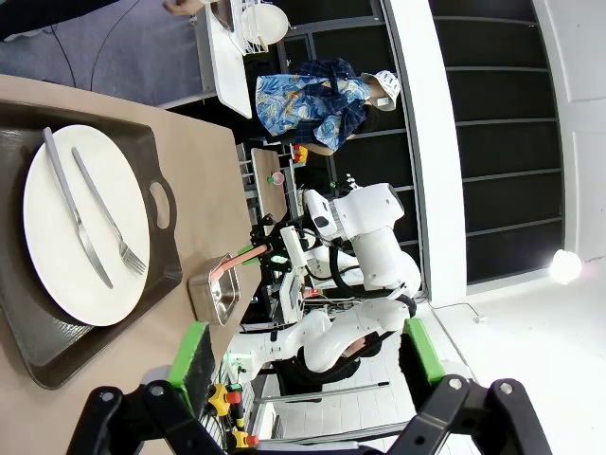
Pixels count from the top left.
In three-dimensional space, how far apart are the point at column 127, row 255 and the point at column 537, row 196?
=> Approx. 19.4 ft.
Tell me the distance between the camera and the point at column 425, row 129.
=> Approx. 14.4 ft.
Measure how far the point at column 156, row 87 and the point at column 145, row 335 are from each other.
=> Approx. 7.5 ft.
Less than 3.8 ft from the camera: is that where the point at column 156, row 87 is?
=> No.
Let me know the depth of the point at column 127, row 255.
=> Approx. 1.5 ft.
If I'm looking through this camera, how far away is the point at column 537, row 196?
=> Approx. 15.4 ft.
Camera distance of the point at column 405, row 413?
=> Approx. 9.7 ft.
